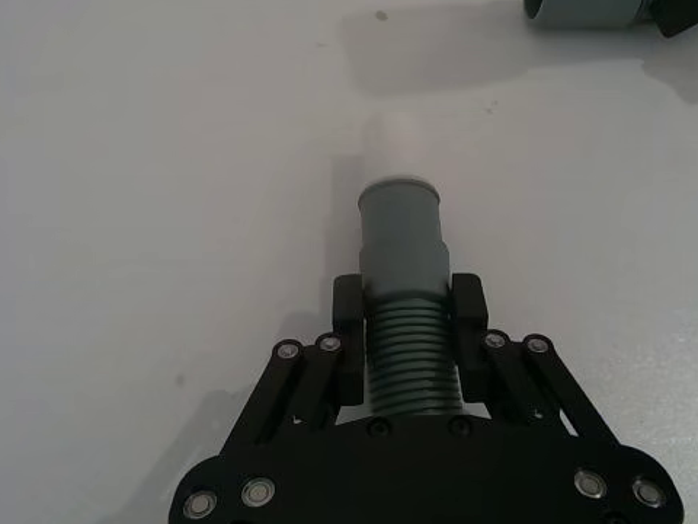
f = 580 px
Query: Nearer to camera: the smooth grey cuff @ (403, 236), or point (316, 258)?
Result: the smooth grey cuff @ (403, 236)
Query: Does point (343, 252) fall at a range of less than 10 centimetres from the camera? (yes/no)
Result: no
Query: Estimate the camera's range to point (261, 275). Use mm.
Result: 208 millimetres
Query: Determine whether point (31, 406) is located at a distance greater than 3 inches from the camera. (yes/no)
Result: yes
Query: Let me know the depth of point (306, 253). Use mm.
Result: 216 millimetres
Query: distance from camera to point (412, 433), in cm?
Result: 11.2 centimetres
